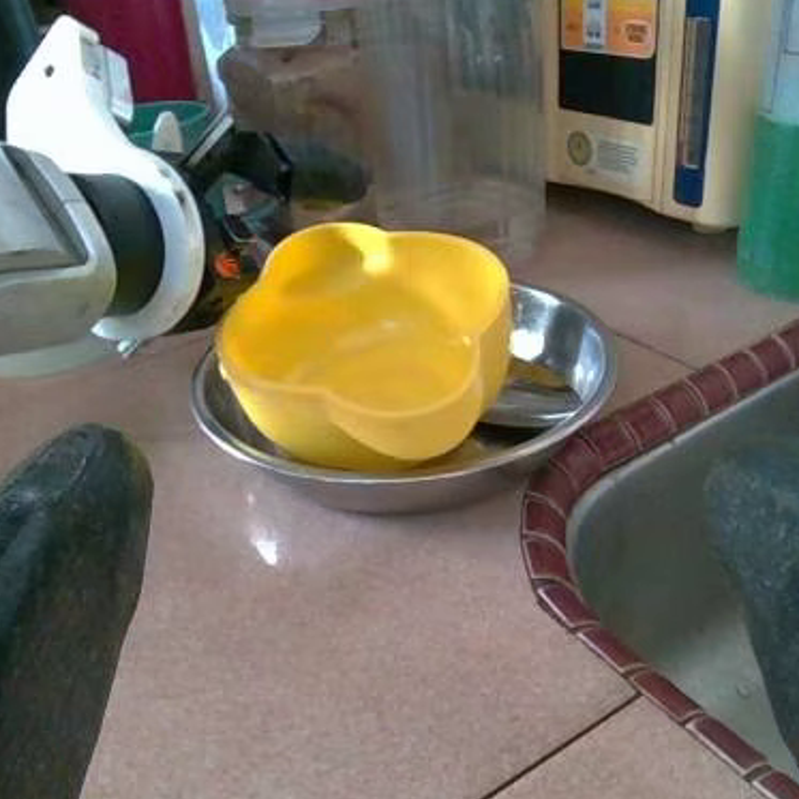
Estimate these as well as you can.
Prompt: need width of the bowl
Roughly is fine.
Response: 11 centimetres

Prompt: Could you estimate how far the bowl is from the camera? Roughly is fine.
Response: 35 centimetres

